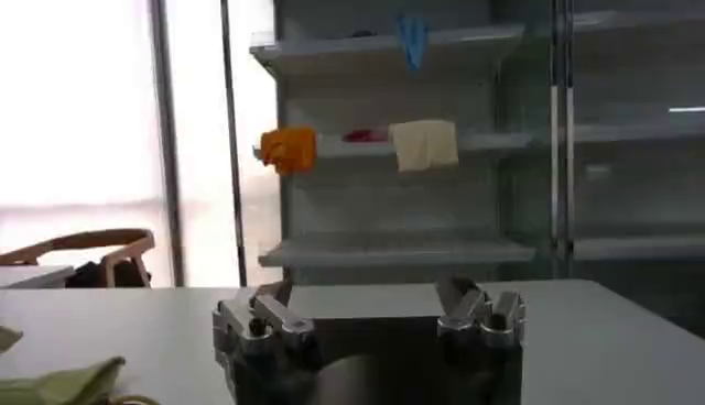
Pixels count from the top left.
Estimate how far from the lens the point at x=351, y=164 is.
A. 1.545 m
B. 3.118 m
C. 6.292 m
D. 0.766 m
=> A
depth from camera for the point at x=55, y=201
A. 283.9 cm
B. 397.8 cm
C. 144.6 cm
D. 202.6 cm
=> D
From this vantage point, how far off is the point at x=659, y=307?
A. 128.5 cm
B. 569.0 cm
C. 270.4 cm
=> A
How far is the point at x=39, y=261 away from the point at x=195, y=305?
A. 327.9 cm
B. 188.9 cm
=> B
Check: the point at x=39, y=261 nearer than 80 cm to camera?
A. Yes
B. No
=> B
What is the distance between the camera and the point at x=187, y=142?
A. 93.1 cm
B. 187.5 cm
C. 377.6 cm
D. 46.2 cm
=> B
